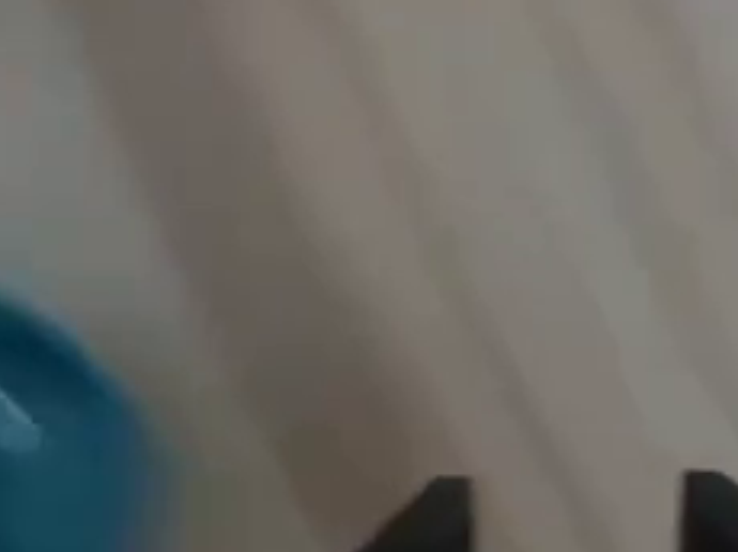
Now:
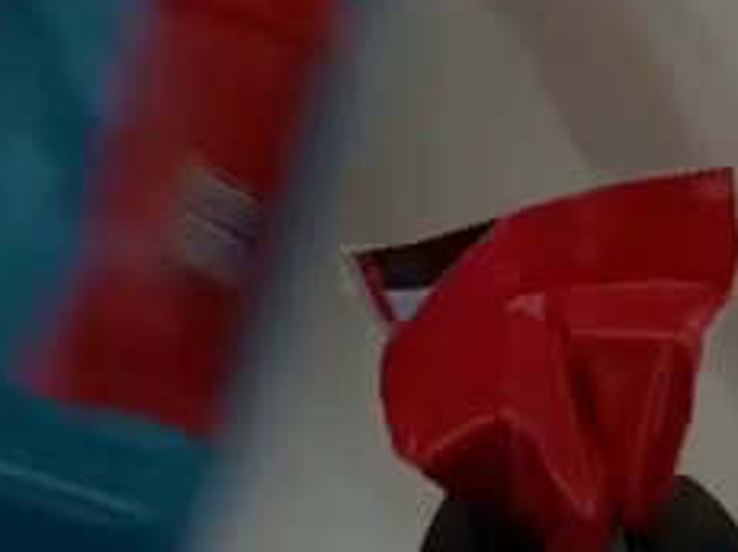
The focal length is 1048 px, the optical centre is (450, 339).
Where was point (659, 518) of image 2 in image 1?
on the gripper
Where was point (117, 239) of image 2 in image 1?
out of view
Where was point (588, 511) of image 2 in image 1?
on the gripper
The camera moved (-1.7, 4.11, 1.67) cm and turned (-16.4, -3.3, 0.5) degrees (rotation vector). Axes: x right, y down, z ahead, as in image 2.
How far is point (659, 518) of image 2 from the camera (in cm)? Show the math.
In image 1: it moves with the camera, so can't triangulate
Estimated depth ≈ 9.1 cm
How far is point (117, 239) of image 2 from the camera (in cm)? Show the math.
In image 1: out of view, so can't triangulate
Estimated depth ≈ 20.6 cm
